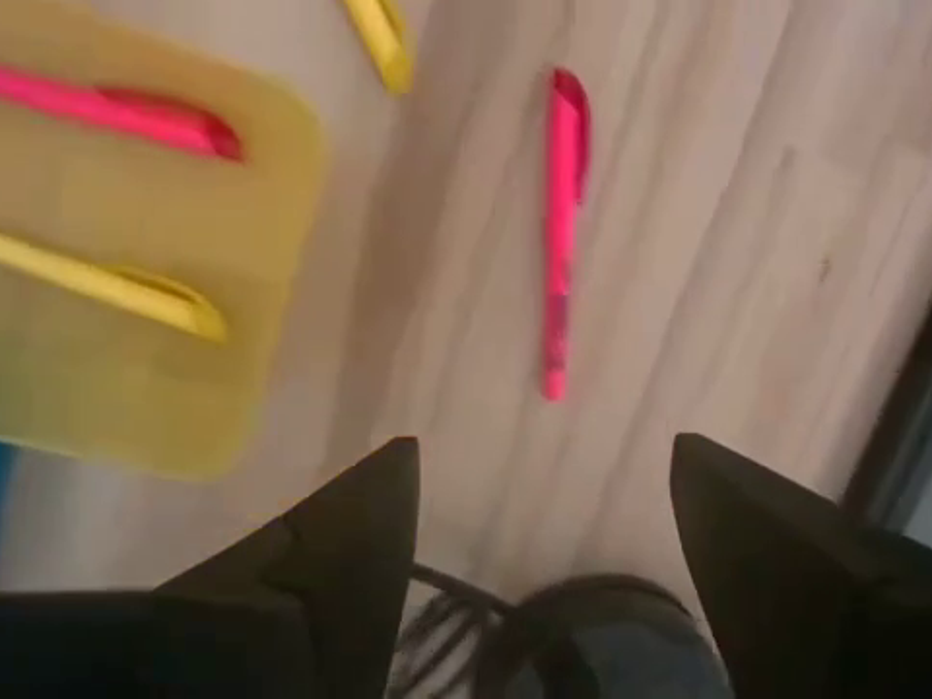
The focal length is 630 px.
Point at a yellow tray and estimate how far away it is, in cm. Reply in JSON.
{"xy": [14, 362], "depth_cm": 23.9}
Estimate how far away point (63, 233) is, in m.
0.233
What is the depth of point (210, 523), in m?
0.271
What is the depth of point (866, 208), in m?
0.297
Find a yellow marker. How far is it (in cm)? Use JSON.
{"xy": [131, 290], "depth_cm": 23.7}
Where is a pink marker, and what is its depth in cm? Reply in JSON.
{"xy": [569, 105], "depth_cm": 24.9}
